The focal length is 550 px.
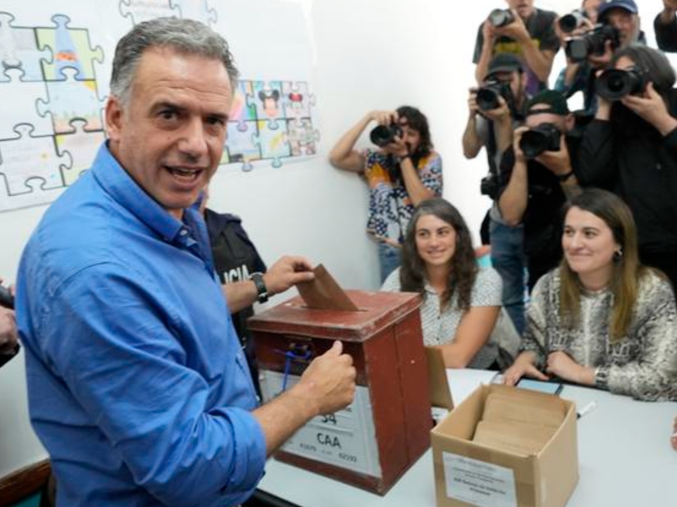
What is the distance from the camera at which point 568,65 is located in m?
2.76

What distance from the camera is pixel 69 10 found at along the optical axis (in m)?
2.02

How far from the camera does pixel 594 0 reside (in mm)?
3213

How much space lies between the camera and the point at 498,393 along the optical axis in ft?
4.06

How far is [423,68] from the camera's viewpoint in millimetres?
3452

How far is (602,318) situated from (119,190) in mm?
1406

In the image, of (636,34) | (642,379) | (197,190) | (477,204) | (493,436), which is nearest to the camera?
(197,190)

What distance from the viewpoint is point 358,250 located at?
120 inches

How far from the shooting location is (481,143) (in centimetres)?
279

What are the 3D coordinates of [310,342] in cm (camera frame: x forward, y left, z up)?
(119, 6, -19)

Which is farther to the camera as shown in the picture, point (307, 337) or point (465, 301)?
point (465, 301)

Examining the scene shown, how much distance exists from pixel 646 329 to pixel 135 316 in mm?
1420

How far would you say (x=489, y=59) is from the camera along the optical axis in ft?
9.17

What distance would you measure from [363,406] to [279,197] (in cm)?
168

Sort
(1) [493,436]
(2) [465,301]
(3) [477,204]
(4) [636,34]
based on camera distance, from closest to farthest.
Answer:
(1) [493,436] → (2) [465,301] → (4) [636,34] → (3) [477,204]

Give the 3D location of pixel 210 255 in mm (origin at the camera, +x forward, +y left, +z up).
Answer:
(1137, 254, -4)

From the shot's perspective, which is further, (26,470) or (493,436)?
(26,470)

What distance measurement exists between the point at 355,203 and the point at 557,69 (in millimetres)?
2653

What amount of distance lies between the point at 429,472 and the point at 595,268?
34.0 inches

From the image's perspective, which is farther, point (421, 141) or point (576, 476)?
point (421, 141)

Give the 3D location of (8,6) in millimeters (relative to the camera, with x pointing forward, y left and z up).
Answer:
(1893, 1051, 796)

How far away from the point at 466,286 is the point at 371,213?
1.10 m

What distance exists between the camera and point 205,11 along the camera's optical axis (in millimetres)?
2379
